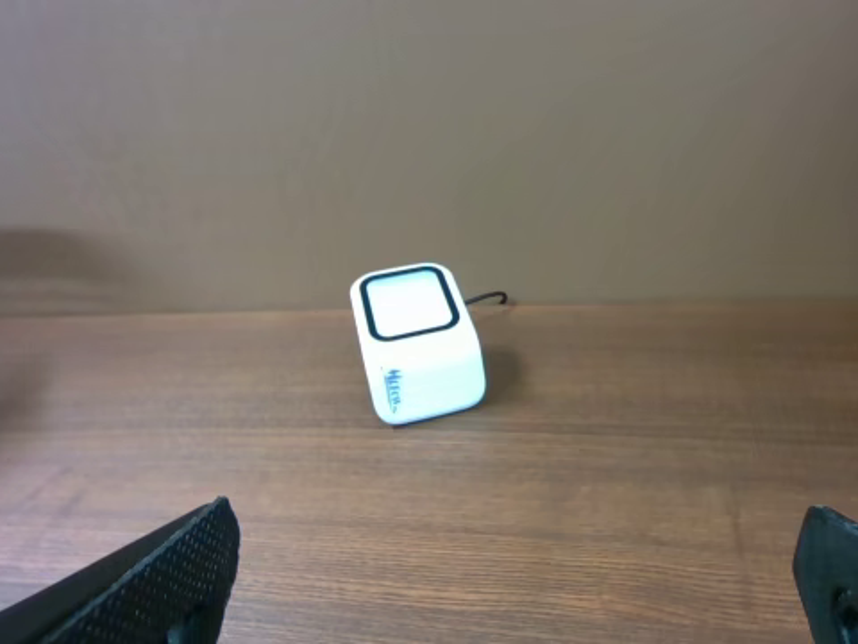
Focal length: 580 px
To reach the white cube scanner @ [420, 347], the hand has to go left.
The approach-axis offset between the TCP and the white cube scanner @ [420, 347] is 31.8 cm.
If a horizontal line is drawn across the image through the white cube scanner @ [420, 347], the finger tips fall below it.
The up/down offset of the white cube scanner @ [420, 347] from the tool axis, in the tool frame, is 13.0 cm down.
